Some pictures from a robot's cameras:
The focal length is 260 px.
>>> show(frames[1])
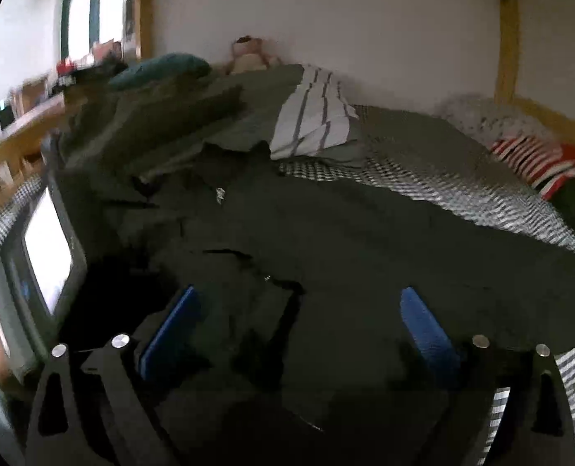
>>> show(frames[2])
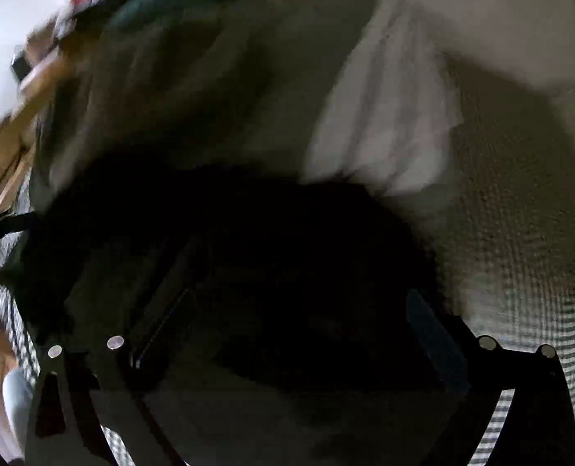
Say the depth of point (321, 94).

approx. 23.5 cm

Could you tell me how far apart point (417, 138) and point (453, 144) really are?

approx. 4.9 cm

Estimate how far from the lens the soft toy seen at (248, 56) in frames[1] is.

approx. 92.6 cm

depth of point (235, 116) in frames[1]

approx. 50.6 cm

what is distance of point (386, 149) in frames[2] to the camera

approx. 23.8 cm

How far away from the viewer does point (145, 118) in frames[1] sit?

approx. 44.7 cm

